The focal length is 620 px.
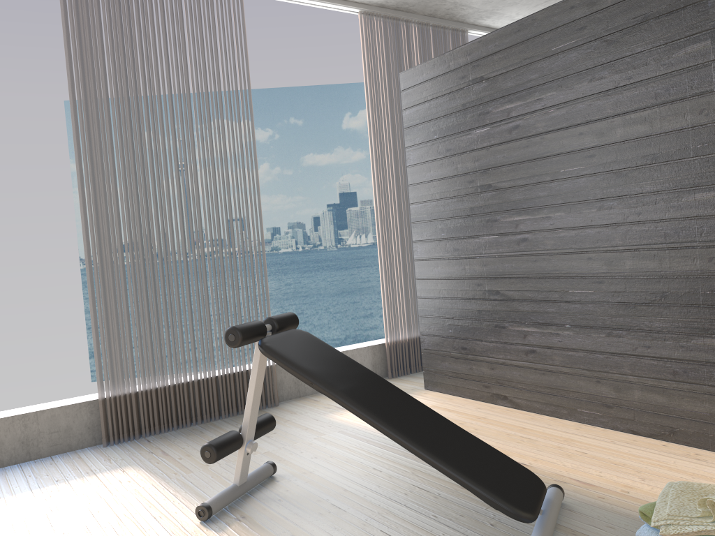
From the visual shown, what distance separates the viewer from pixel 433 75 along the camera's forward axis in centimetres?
388

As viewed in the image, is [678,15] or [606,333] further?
[606,333]

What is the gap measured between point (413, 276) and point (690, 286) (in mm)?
2323

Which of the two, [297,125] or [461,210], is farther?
[297,125]

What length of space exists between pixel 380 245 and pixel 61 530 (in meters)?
2.82

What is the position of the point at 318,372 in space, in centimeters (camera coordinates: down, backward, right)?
(38, -227, -14)

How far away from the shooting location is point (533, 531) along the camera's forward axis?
198 cm

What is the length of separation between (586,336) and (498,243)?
2.41ft

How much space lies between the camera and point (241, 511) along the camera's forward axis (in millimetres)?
2445

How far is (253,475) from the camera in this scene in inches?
105

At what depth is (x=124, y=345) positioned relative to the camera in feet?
11.7

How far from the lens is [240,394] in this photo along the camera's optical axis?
13.2 ft

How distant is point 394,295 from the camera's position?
466 cm

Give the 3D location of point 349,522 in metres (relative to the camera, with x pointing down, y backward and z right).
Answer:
(0.93, -2.27, -0.03)

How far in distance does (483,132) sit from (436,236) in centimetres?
75

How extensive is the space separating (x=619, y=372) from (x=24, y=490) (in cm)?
288

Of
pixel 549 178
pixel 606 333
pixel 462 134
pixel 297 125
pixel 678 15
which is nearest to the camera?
pixel 678 15

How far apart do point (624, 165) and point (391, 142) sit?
2.15m

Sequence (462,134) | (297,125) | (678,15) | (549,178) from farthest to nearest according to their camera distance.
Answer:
1. (297,125)
2. (462,134)
3. (549,178)
4. (678,15)

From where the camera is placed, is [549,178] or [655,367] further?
[549,178]

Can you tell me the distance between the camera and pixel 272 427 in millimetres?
2730

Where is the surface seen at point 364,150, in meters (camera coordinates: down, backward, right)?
(-6.33, -33.34, 0.39)

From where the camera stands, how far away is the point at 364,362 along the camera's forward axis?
4598 millimetres
